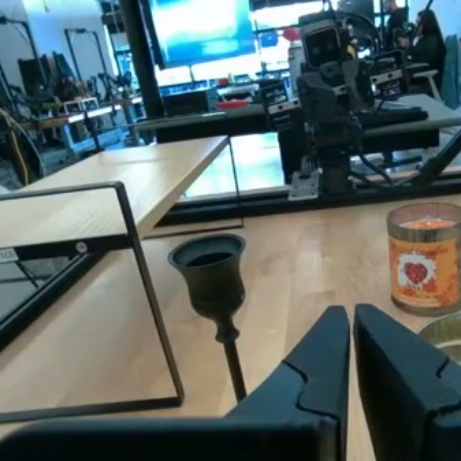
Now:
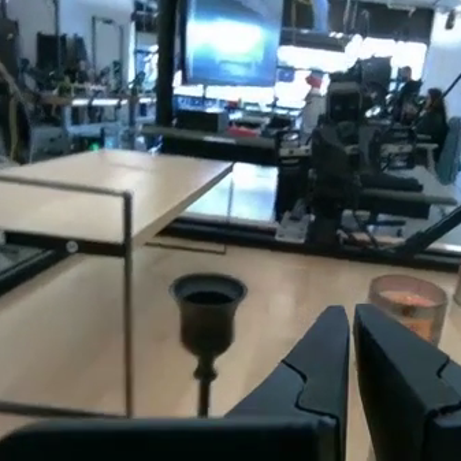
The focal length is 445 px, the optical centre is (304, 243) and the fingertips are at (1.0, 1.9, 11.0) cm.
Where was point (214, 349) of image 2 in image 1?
[227, 307]
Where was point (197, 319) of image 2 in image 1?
[203, 281]
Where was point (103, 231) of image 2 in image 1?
[107, 226]
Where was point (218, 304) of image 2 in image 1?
[218, 261]
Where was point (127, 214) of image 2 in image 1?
[123, 202]
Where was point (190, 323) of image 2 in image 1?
[196, 287]
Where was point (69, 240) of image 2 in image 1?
[76, 241]
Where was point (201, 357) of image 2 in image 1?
[216, 317]
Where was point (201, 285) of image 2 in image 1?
[203, 249]
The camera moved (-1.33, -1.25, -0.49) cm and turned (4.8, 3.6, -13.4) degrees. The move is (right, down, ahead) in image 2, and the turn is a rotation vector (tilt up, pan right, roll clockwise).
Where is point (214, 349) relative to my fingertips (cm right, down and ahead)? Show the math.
Same point in image 1: (227, 307)
Lens distortion: small
Corrected for the turn = (227, 307) rotated by (-4.8, -3.6, 13.4) degrees = (179, 323)
Shift in x = 179 - 214 = -35 px
Pixels from centre = 179 - 304 = -125 px
Depth = (focal length * move right - pixels from centre * move ahead) / shift = (445 * (-1.33) - (-125) * (-0.49)) / (-35) = (-591.85 - 61.25) / (-35) = -653.1 / (-35) = 18.7 cm
Right of the camera = (x - centre x) * depth / focal length = (214 - 304) * 18.7 / 445 = -3.8 cm
Down from the camera = (y - centre y) * depth / focal length = (349 - 243) * 18.7 / 445 = 4.5 cm
From the fingertips = (right, down, depth) - fingertips = (-3.8, 4.5, 18.7) - (1.0, 1.9, 11.0) = (-4.8, 2.6, 7.7) cm
Between the fingers? no
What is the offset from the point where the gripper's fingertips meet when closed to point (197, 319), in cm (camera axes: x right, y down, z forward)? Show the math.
Same point in image 1: (203, 281)
Lens distortion: small
Corrected for the turn = (203, 281) rotated by (-4.8, -3.6, 13.4) degrees = (162, 291)
Shift in x = 162 - 197 = -35 px
Pixels from centre = 162 - 304 = -142 px
Depth = (focal length * move right - pixels from centre * move ahead) / shift = (445 * (-1.33) - (-142) * (-0.49)) / (-35) = (-591.85 - 69.58) / (-35) = -661.43 / (-35) = 18.9 cm
Right of the camera = (x - centre x) * depth / focal length = (197 - 304) * 18.9 / 445 = -4.5 cm
Down from the camera = (y - centre y) * depth / focal length = (319 - 243) * 18.9 / 445 = 3.2 cm
From the fingertips = (right, down, depth) - fingertips = (-4.5, 3.2, 18.9) - (1.0, 1.9, 11.0) = (-5.5, 1.3, 7.9) cm
Between the fingers? no
